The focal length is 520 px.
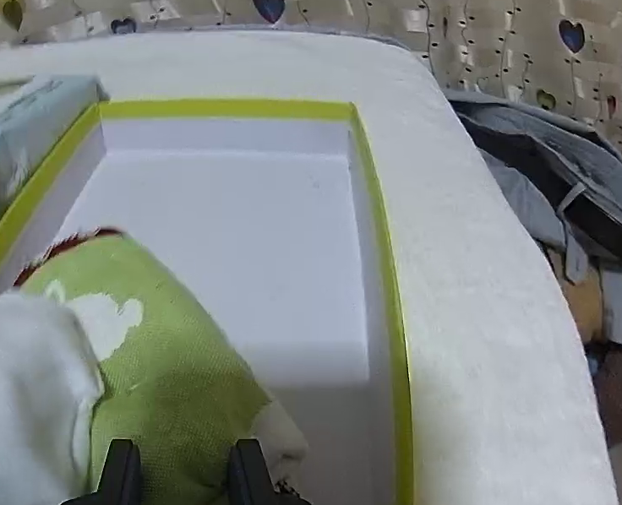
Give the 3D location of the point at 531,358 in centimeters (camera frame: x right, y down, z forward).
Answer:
(9.1, 3.8, 19.4)

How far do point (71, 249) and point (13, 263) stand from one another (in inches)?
1.89

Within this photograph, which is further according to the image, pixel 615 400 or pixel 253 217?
pixel 615 400

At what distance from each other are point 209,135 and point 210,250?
0.090 m

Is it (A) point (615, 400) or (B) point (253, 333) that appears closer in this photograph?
(B) point (253, 333)

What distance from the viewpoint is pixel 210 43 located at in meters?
0.473

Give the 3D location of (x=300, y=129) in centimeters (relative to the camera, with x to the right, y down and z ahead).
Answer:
(-0.4, -6.9, 28.9)

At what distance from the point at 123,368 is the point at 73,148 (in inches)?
6.61

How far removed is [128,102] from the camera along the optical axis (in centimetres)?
27.8

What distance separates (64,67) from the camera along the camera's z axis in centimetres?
43.4

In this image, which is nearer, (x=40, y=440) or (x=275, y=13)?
(x=40, y=440)

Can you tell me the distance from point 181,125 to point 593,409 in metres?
0.251

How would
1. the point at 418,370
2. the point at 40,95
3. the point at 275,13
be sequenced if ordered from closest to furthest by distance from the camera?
the point at 418,370
the point at 40,95
the point at 275,13

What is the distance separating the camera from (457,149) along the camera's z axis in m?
0.328

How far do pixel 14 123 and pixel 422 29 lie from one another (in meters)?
0.611

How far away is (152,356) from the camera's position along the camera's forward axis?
0.133 meters

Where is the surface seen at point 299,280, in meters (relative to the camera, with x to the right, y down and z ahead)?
(-0.005, 0.012, 0.217)

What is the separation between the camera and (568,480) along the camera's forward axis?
154 millimetres

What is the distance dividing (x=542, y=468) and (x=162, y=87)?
36.1cm

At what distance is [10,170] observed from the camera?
0.651 ft

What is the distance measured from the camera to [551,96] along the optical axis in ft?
2.467

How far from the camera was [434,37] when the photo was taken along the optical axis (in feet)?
2.251

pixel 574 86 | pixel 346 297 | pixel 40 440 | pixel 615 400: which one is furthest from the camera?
pixel 574 86
